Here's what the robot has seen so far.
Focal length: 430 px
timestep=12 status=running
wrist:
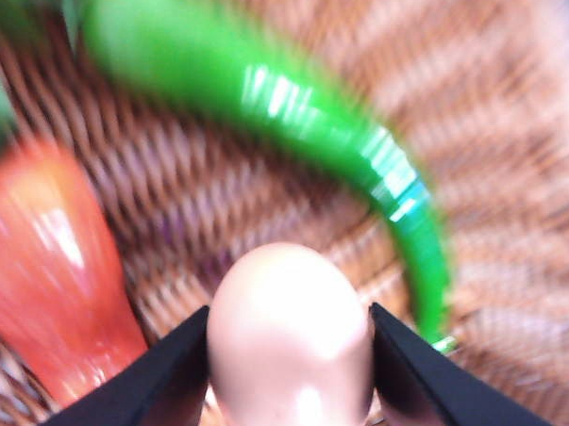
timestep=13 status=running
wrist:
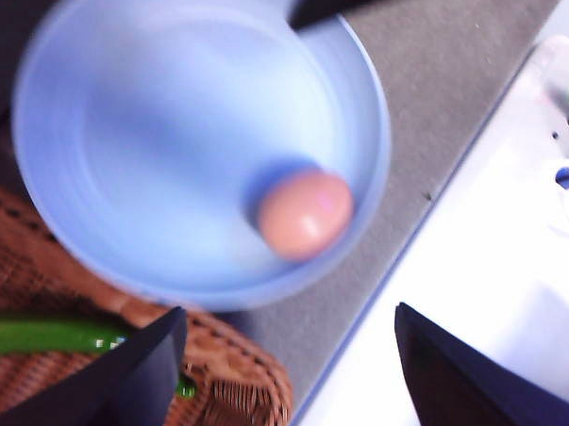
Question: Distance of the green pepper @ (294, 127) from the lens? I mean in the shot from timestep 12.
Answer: 124 millimeters

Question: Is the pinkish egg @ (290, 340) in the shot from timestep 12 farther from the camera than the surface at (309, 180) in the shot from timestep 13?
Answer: no

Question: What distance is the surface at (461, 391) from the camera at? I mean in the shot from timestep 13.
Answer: 84 millimeters

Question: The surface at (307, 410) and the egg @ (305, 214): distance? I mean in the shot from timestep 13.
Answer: 169 millimeters

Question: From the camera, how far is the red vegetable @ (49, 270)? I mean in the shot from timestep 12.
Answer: 114 millimeters

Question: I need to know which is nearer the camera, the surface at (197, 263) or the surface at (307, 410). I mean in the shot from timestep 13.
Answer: the surface at (197, 263)

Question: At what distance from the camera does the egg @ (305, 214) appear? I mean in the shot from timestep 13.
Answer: 222 millimeters

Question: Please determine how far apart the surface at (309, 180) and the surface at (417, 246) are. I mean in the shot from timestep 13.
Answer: 143 millimeters

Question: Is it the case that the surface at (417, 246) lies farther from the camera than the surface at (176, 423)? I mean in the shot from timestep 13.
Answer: yes

